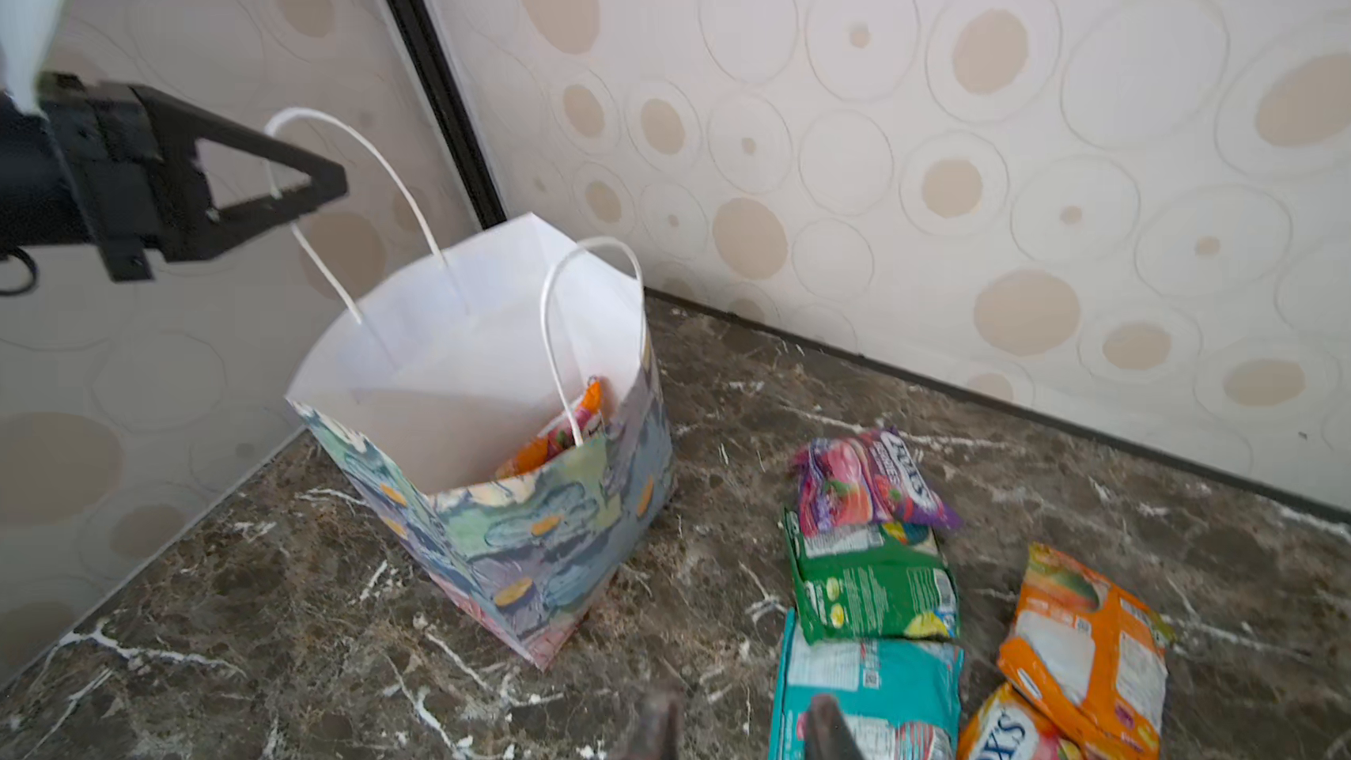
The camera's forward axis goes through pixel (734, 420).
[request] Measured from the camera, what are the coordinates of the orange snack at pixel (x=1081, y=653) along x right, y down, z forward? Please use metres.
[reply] 0.270, 0.169, 0.421
